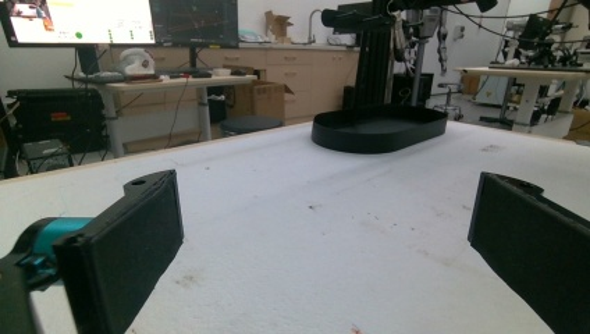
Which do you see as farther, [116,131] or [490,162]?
[116,131]

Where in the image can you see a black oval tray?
[379, 128]

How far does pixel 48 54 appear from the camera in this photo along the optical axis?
2.266 meters

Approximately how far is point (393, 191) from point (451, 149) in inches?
8.16

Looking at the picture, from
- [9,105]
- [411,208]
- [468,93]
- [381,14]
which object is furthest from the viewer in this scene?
[468,93]

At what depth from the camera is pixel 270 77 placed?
283.9cm

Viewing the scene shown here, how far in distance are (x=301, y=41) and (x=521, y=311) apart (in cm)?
338.5

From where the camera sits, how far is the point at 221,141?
482mm

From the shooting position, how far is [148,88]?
132.5 centimetres

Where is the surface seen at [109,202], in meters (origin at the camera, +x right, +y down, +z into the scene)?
(-0.178, 0.034, 0.288)

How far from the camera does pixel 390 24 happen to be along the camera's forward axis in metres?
0.478

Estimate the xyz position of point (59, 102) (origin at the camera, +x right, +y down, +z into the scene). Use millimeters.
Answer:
(-1620, -444, 2054)

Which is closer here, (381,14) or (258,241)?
(258,241)

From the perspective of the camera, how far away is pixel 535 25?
2.254 metres

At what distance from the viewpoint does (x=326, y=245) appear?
229 mm

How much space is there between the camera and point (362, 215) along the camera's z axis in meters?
0.273

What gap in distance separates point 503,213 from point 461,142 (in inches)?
18.94

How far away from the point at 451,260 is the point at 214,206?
201 mm
